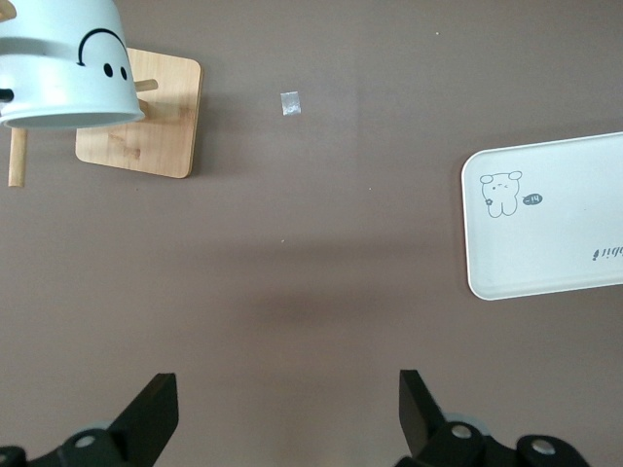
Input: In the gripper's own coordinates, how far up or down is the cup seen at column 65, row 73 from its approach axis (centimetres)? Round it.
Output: Up by 16 centimetres
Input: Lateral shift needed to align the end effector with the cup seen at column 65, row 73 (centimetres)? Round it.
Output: Left by 15 centimetres
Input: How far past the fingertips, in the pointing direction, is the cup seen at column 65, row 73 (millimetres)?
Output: 95 millimetres
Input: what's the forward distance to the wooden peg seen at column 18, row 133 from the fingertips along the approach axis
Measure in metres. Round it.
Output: 0.14 metres
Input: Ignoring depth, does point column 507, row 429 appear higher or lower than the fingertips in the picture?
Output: Lower
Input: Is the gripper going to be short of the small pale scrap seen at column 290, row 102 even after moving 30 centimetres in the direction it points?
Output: Yep
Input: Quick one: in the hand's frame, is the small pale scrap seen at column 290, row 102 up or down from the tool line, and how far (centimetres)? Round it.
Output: Up by 22 centimetres
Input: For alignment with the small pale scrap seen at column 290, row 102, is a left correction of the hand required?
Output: Yep
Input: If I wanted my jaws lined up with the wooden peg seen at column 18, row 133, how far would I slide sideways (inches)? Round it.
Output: Left by 9 inches
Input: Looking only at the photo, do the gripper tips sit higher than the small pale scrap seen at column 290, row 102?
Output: Nope
